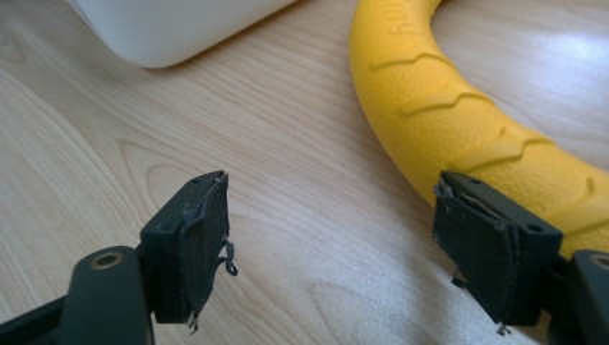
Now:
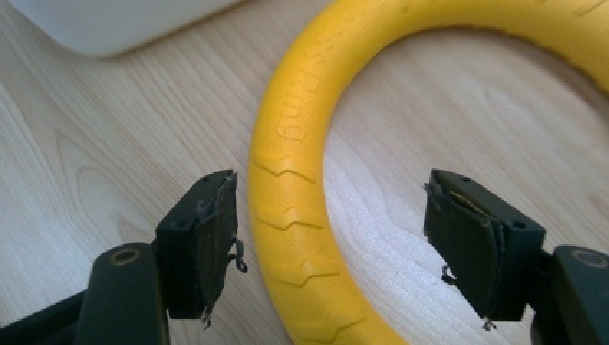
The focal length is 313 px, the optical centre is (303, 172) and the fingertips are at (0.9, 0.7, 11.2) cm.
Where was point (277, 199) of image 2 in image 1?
[424, 81]
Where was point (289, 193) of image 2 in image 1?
[435, 73]
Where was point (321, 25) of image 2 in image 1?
out of view
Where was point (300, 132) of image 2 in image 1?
[416, 28]
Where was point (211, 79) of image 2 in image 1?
[280, 64]
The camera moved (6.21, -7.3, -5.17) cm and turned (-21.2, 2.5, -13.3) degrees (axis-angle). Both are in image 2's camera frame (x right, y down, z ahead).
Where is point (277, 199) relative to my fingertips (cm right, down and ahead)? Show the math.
In image 1: (424, 81)
Lens distortion: small
Without the rotation = (424, 81) rotated by (21.2, -2.5, 13.3) degrees = (464, -25)
Disparity in y = -25 - 199 = -224 px
Pixels from centre = -25 - 172 = -197 px
Depth = (focal length * move down - pixels from centre * move ahead) / disparity = (313 * (-7.3) - (-197) * (-5.17)) / (-224) = (-2284.9 - 1018.49) / (-224) = -3303.39 / (-224) = 14.7 cm
Right of the camera = (x - centre x) * depth / focal length = (277 - 303) * 14.7 / 313 = -1.2 cm
Down from the camera = (y - centre y) * depth / focal length = (199 - 172) * 14.7 / 313 = 1.3 cm
Offset = (right, down, depth) - fingertips = (-1.2, 1.3, 14.7) - (0.9, 0.7, 11.2) = (-2.1, 0.6, 3.5) cm
Between the fingers? no
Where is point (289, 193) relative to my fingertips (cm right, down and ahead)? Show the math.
In image 1: (435, 73)
Lens distortion: small
Without the rotation = (435, 73) rotated by (21.2, -2.5, 13.3) degrees = (480, -32)
Disparity in y = -32 - 193 = -225 px
Pixels from centre = -32 - 172 = -204 px
Depth = (focal length * move down - pixels from centre * move ahead) / disparity = (313 * (-7.3) - (-204) * (-5.17)) / (-225) = (-2284.9 - 1054.68) / (-225) = -3339.58 / (-225) = 14.8 cm
Right of the camera = (x - centre x) * depth / focal length = (289 - 303) * 14.8 / 313 = -0.7 cm
Down from the camera = (y - centre y) * depth / focal length = (193 - 172) * 14.8 / 313 = 1.0 cm
Offset = (right, down, depth) - fingertips = (-0.7, 1.0, 14.8) - (0.9, 0.7, 11.2) = (-1.6, 0.3, 3.6) cm
Between the fingers? no
